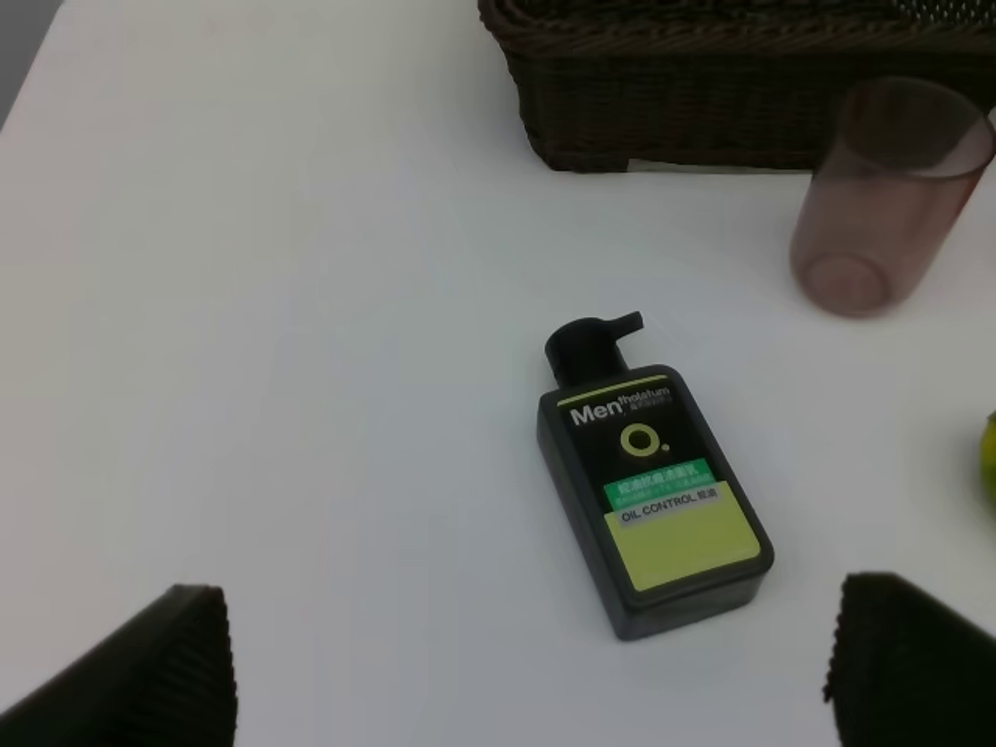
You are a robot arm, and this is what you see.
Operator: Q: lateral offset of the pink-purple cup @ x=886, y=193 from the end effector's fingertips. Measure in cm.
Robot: 16.0 centimetres right
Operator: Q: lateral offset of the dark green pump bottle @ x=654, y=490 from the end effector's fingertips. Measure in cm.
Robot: 5.8 centimetres right
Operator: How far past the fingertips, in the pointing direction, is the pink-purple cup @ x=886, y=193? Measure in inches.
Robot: 11.8 inches
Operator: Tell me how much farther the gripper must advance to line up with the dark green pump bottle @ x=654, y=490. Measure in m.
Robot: 0.228 metres
